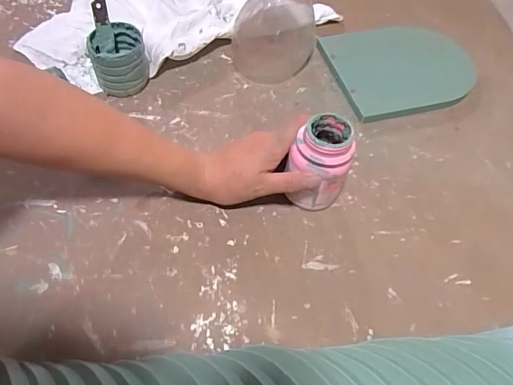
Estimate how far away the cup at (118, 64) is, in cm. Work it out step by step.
Opposite edges: (118, 22), (118, 98)
Actual size ~ 9.2 cm
Apparent size = 98 - 22 = 76 px
Focal length ~ 420 px
Depth = focal length * actual size / apparent size = 420 * 9.2 / 76 = 50.8 cm
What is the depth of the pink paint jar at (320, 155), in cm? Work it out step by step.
Opposite edges: (338, 114), (300, 208)
Actual size ~ 9.5 cm
Apparent size = sqrt((338 - 300)**2 + (208 - 114)**2) = 101 px
Depth = focal length * actual size / apparent size = 420 * 9.5 / 101 = 39.5 cm
